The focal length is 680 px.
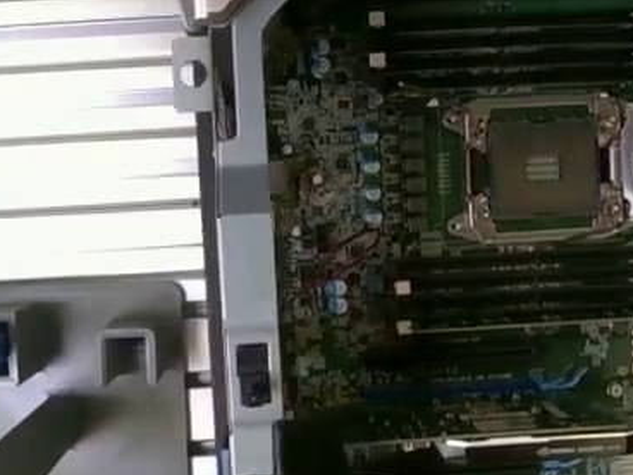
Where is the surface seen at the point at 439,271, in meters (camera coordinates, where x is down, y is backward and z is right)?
(0.018, -0.361, 0.063)

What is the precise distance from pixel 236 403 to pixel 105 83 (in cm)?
22.7

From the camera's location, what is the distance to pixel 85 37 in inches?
14.33

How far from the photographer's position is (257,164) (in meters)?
0.220

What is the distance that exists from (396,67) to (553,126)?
3.46 inches

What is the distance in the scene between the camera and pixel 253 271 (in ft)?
0.676

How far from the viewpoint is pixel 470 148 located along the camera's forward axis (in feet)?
1.193

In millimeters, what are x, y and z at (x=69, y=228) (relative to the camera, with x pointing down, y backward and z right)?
(-5, -366, -137)

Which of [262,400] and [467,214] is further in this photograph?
[467,214]

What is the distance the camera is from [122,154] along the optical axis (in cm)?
36.7

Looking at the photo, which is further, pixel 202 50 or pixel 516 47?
pixel 516 47

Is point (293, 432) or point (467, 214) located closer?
point (293, 432)

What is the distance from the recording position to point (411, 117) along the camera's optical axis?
0.355 m

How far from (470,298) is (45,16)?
0.275 metres

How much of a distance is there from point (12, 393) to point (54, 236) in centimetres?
8.9

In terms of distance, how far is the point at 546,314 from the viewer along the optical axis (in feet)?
1.211

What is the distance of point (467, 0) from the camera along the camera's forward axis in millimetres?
362
